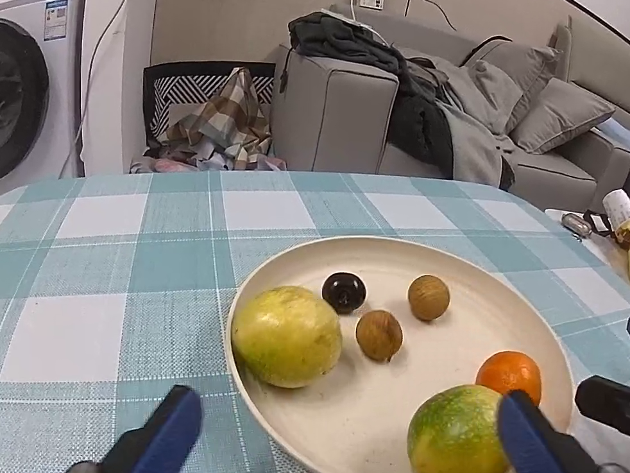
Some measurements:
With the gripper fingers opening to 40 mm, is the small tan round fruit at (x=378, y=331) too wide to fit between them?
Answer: nope
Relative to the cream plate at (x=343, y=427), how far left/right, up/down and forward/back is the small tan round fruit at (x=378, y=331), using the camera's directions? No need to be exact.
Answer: right by 18 mm, up by 43 mm, forward by 26 mm
